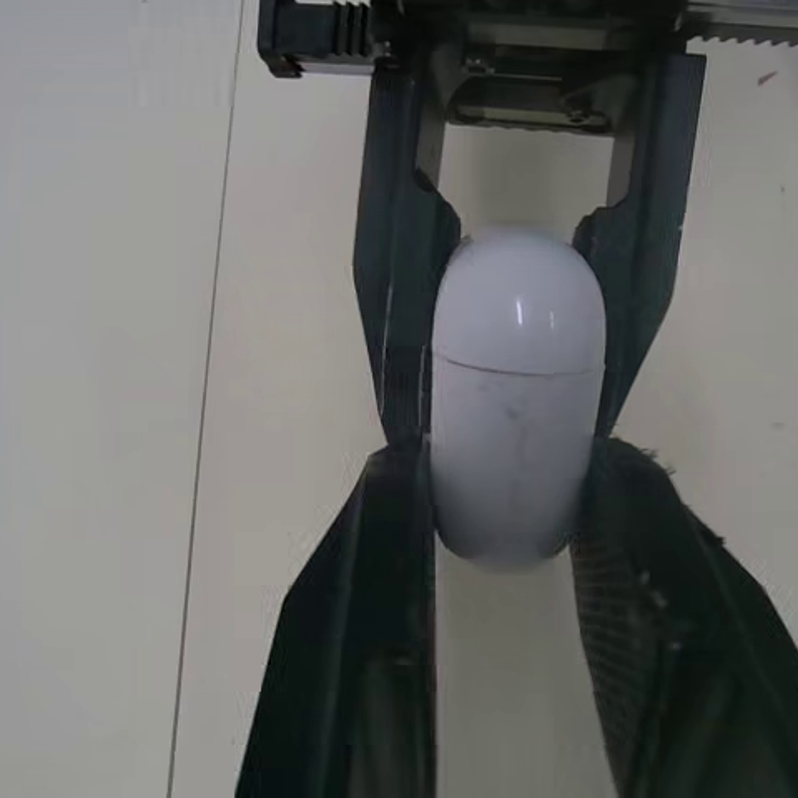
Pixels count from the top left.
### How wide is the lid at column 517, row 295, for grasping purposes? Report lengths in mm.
20 millimetres

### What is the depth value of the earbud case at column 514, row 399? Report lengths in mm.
75 millimetres

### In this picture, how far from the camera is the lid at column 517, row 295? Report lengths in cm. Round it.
8 centimetres

